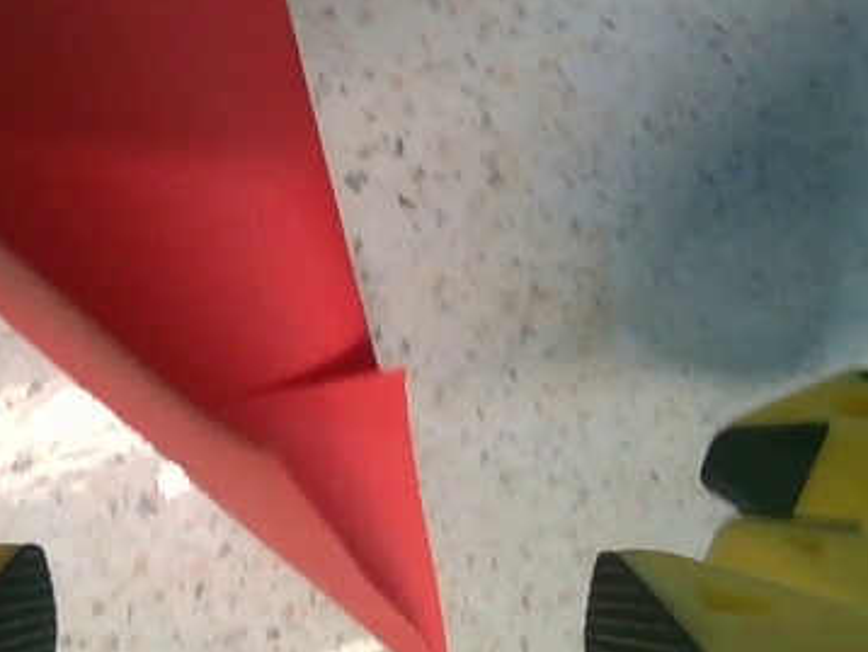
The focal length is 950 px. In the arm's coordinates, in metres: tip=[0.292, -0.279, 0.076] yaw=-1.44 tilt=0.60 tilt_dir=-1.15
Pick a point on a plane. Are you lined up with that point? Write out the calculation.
Plane: at (88, 127)
Where the gripper would land if lowered straight down: (90, 364)
Offset right in the picture: about 0.003 m
Offset up in the picture: about 0.037 m
Picture right, in the arm's axes = (cos(yaw), sin(yaw)) = (cos(-1.44), sin(-1.44)) = (0.130, -0.991)
Picture up, in the arm's axes = (-sin(yaw), cos(yaw)) = (0.991, 0.130)
Move = offset right * picture right + offset up * picture up = 0.003 * (0.130, -0.991) + 0.037 * (0.991, 0.130) = (0.037, 0.002) m
Target = tip + move = (0.292, -0.279) + (0.037, 0.002) = (0.329, -0.277) m
Length of the move = sqrt(0.037^2 + 0.002^2) = 0.037 m
Lined up (within 0.02 m)? 0.037 >= 0.02, so no
